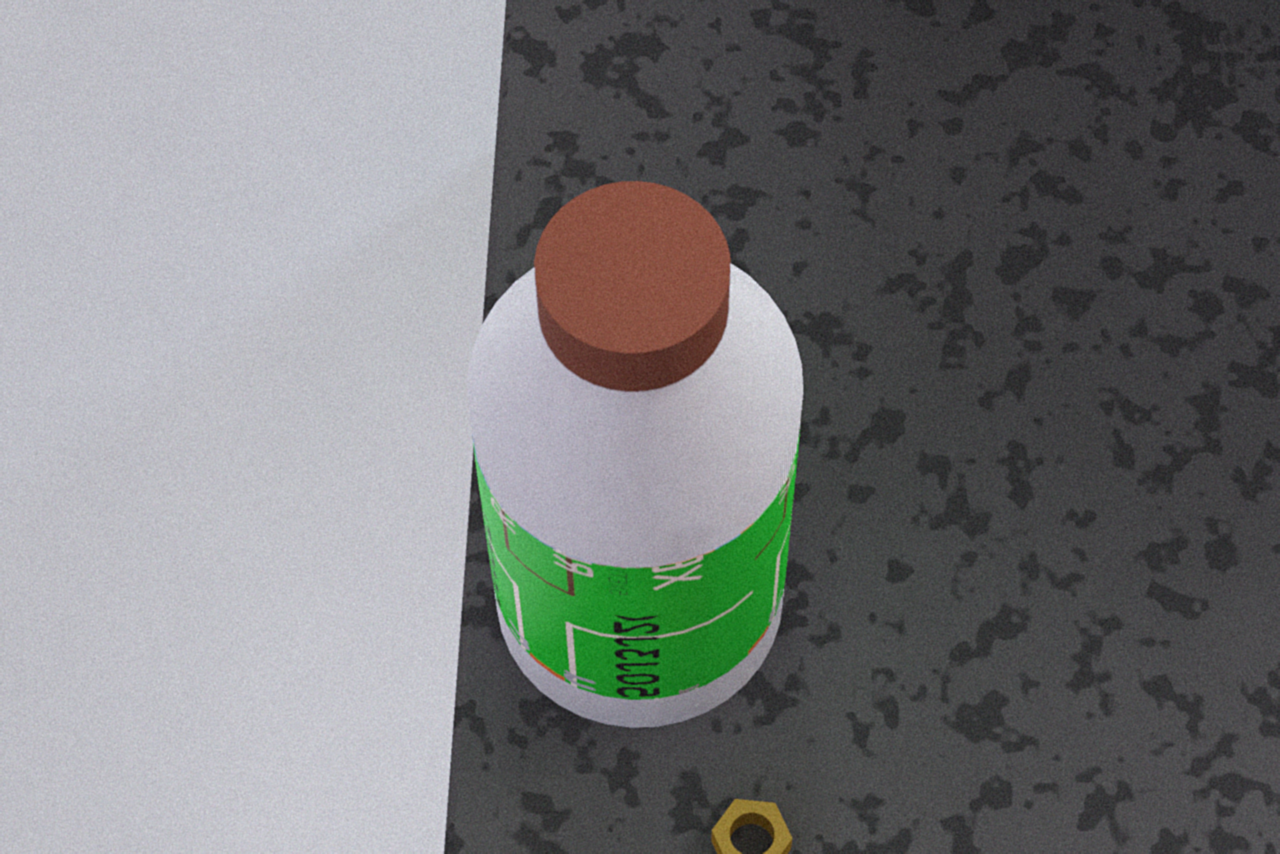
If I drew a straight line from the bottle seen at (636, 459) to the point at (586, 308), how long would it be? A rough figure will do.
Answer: 3 cm
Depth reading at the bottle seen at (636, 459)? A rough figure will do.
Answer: 44 cm
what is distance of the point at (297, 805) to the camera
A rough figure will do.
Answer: 138 cm
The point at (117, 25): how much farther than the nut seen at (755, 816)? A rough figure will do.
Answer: 106 cm
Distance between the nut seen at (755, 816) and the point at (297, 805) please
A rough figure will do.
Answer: 88 cm
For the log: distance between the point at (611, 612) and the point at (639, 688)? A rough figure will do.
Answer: 4 cm
